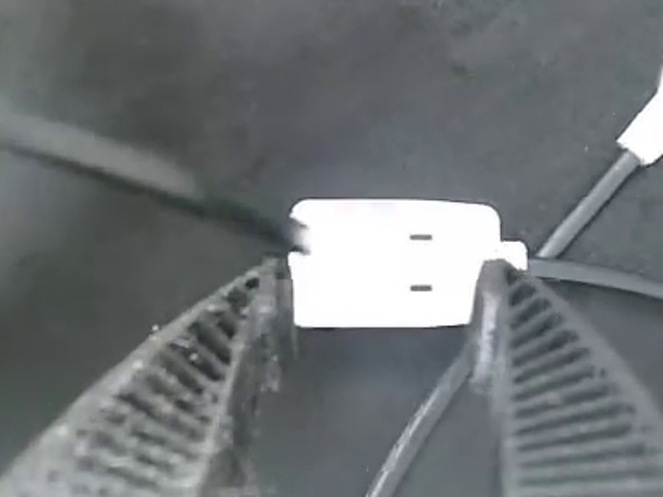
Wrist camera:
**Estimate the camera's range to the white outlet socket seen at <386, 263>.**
16.4 centimeters

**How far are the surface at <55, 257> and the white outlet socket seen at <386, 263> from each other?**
9.1 centimeters

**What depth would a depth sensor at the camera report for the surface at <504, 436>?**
9.4 centimeters

